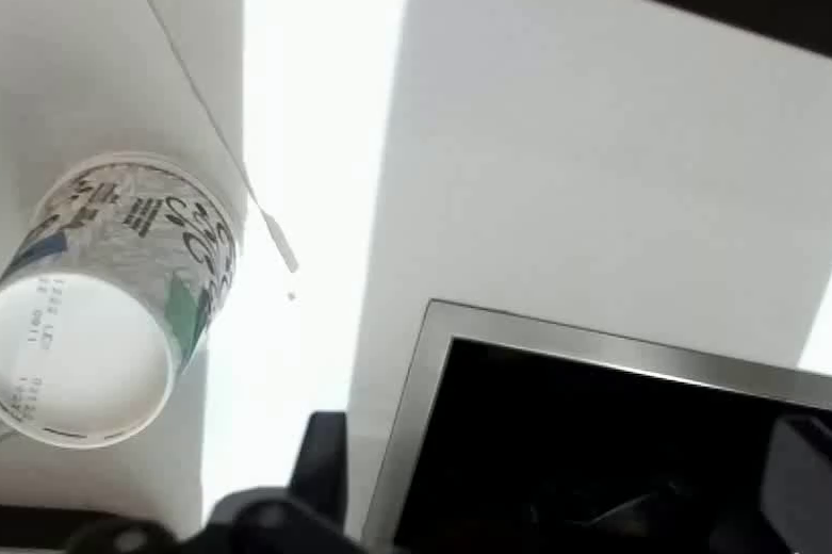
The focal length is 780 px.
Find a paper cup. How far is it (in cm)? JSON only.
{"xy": [116, 281], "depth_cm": 23.9}
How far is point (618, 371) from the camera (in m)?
0.417
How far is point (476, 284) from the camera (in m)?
0.386
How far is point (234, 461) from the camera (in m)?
0.409
